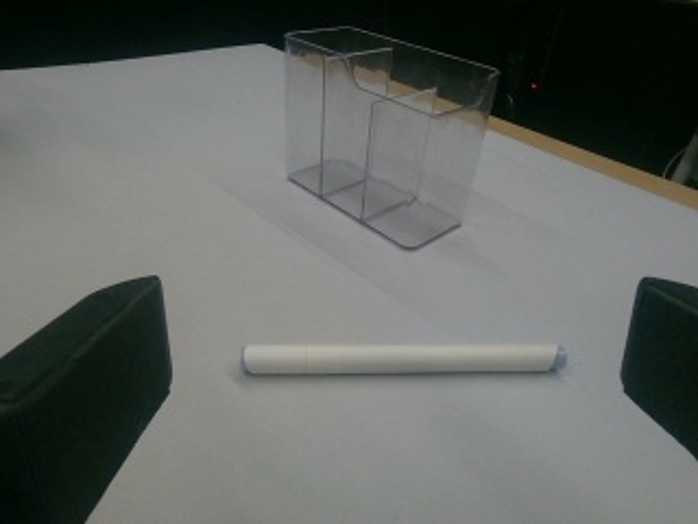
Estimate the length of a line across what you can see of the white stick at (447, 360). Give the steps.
Real size ~ 14.5 cm
Edge pixels: (243, 360), (566, 360)
Size in the image = 566 - 243 = 323 px
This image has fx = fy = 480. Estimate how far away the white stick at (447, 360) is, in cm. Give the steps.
Depth = focal length * real size / size in the image = 480 * 14.5 / 323 = 21.5 cm
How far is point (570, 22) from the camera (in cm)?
197.4
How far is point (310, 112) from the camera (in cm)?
31.0
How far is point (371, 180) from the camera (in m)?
0.29
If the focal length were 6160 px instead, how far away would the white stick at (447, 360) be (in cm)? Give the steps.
Depth = focal length * real size / size in the image = 6160 * 14.5 / 323 = 276.5 cm
